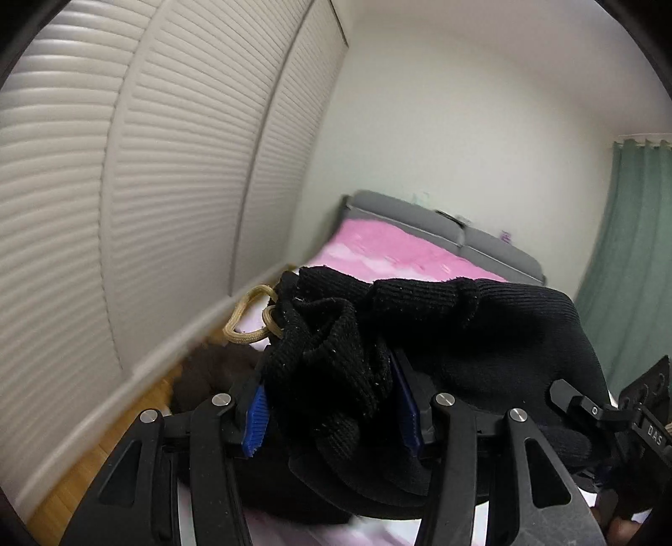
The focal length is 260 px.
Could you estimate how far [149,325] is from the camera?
2.900ft

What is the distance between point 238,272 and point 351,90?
1796 mm

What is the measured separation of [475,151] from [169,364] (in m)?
2.631

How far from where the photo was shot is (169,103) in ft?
1.819

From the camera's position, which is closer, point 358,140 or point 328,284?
point 328,284

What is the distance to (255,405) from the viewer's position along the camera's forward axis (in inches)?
3.12

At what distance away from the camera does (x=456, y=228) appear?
1.816 m

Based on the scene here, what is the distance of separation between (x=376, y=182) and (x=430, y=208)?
507 mm

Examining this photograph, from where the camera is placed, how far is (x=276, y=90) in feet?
3.578

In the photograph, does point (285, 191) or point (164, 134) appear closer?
point (164, 134)

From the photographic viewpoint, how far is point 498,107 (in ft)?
5.049

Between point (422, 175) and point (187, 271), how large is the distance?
1.872 m

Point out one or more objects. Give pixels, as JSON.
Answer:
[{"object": "tan drawstring", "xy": [247, 337]}]

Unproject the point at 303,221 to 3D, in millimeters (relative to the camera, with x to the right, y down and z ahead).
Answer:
(-256, -578, 2251)

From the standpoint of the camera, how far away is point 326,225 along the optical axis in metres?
2.228

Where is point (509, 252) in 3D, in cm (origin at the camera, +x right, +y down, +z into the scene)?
(144.9, -27.3, 174.7)

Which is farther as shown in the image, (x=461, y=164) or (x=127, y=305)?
(x=461, y=164)

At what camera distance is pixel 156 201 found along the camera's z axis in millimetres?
726
